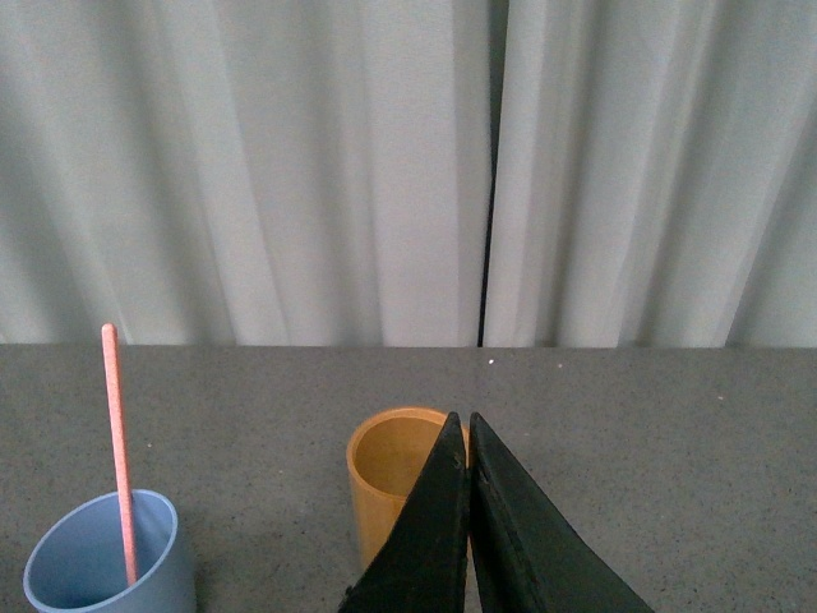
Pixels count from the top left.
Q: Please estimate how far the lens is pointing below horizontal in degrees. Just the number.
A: 29
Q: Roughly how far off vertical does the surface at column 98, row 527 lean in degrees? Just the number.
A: 11
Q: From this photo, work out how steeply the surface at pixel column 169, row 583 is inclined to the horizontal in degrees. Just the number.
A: 86
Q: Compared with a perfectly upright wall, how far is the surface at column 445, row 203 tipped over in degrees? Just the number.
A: 3
